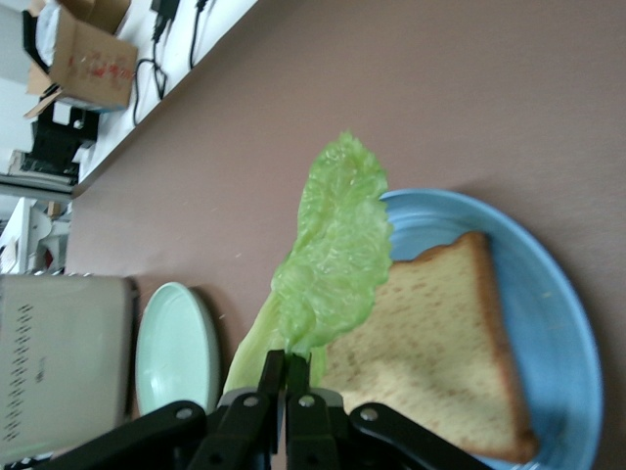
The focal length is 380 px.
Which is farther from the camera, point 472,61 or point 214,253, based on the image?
point 214,253

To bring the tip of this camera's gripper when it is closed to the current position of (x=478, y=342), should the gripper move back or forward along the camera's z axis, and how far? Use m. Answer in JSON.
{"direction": "forward", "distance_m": 0.028}

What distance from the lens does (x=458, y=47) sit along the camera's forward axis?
0.807 feet

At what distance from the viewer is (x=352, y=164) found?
147mm

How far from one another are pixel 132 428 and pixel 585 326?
0.18 metres

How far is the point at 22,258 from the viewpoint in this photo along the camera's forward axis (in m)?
1.81

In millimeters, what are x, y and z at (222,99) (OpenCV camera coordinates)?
(-116, -171, 470)

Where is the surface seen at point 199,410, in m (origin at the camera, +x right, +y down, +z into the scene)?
(-0.035, 0.052, 0.113)

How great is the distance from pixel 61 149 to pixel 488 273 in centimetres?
102.1

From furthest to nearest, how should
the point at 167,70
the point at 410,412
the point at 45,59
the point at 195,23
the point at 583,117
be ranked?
the point at 45,59 > the point at 167,70 > the point at 195,23 > the point at 410,412 > the point at 583,117

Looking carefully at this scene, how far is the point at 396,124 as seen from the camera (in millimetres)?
275

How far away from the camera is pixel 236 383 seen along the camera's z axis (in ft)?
0.50

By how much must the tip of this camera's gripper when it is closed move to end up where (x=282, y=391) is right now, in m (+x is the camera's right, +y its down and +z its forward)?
(-0.001, -0.003, -0.026)

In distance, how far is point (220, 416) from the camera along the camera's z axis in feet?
0.38

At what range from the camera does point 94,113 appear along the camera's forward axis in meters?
0.93

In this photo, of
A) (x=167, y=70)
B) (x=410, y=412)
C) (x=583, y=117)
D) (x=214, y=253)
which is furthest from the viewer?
(x=167, y=70)

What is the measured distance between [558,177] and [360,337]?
0.14 m

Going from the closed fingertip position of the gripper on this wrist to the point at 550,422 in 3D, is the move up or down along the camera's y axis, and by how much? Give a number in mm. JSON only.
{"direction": "down", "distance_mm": 29}

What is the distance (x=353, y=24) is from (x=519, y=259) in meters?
0.24

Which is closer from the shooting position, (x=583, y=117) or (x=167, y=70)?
(x=583, y=117)

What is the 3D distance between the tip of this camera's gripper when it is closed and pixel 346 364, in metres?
0.09

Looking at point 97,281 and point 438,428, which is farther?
point 97,281

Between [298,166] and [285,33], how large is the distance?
5.91 inches

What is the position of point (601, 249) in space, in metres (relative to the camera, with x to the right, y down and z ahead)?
(0.138, 0.006, 0.181)

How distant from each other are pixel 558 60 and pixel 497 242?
10.4cm

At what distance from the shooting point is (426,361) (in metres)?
0.21

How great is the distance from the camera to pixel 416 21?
0.27m
